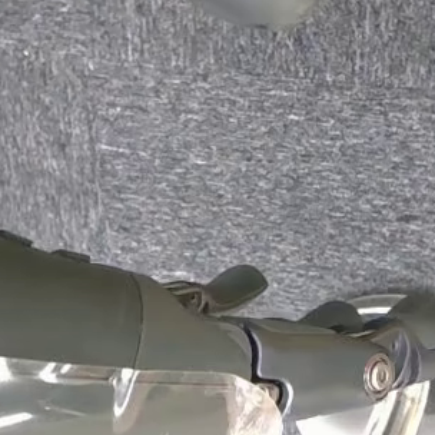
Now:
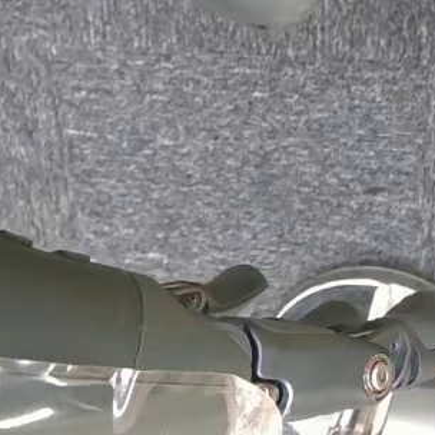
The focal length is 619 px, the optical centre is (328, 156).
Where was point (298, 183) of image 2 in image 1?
[330, 208]
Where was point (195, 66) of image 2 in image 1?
[231, 87]
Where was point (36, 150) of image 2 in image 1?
[68, 164]
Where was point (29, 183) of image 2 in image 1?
[59, 196]
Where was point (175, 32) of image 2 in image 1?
[213, 52]
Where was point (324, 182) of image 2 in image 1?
[356, 208]
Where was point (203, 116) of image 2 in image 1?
[237, 137]
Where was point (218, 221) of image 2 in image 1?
[247, 242]
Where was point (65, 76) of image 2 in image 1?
[100, 92]
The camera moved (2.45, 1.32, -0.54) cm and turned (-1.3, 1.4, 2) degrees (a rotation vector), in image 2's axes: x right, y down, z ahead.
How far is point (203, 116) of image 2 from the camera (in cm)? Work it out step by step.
Match in image 1: (237, 137)
Lens distortion: small
Corrected for the turn = (237, 137) rotated by (1.3, -1.4, -2) degrees = (221, 126)
Disparity in x = 221 - 203 = 18 px
Pixels from centre = 221 - 328 = -107 px
Depth = (focal length × move right - pixels from centre × move ahead) / disparity = (619 × 2.45 - (-107) × (-0.54)) / 18 = (1516.55 - 57.78) / 18 = 1458.77 / 18 = 81.0 cm
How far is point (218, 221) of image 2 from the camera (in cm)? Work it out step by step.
Match in image 1: (247, 242)
Lens distortion: small
Corrected for the turn = (247, 242) rotated by (1.3, -1.4, -2) degrees = (235, 231)
Disparity in x = 235 - 218 = 17 px
Pixels from centre = 235 - 328 = -93 px
Depth = (focal length × move right - pixels from centre × move ahead) / disparity = (619 × 2.45 - (-93) × (-0.54)) / 17 = (1516.55 - 50.22) / 17 = 1466.33 / 17 = 86.3 cm
